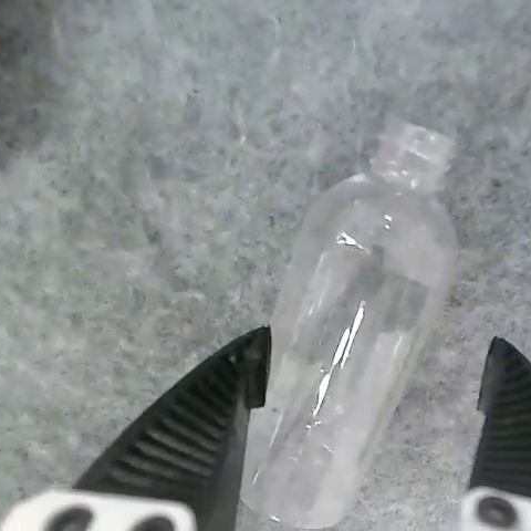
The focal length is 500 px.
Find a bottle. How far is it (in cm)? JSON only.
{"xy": [370, 273], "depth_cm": 14.8}
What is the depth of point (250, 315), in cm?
16.2
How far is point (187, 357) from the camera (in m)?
0.165
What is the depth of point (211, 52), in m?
0.138
